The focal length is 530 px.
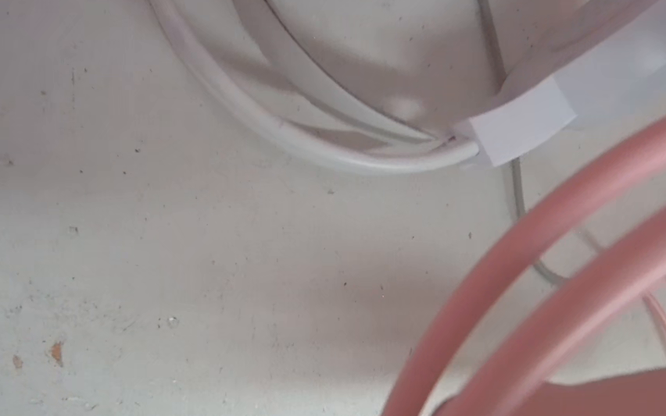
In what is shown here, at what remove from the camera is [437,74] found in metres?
0.24

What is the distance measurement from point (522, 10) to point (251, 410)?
21.1cm

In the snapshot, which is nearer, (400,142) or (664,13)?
(664,13)

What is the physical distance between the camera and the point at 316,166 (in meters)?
0.22

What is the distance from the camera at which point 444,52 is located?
243 mm

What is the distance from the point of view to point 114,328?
7.68 inches

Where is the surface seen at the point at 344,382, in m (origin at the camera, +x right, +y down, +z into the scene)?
(0.006, 0.072, 0.223)

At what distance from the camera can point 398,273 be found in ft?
0.76

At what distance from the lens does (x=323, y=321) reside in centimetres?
22.0

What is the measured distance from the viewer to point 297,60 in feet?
0.72

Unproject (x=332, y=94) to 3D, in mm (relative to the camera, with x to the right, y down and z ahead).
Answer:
(1, -42, 224)

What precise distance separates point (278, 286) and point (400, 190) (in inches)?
2.64

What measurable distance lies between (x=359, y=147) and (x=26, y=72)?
12.3cm

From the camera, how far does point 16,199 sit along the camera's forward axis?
187 mm

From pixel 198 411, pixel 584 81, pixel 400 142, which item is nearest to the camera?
pixel 584 81

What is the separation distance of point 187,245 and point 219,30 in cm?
7.8

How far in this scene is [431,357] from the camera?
75 millimetres

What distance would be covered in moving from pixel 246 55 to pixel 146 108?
0.04 meters

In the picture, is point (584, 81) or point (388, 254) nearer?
point (584, 81)

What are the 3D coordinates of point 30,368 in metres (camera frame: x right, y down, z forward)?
(-0.106, 0.054, 0.186)

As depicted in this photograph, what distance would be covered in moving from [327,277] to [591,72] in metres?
0.12

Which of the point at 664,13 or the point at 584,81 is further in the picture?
the point at 584,81

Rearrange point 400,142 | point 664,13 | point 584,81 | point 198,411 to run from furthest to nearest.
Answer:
point 400,142 > point 198,411 > point 584,81 > point 664,13
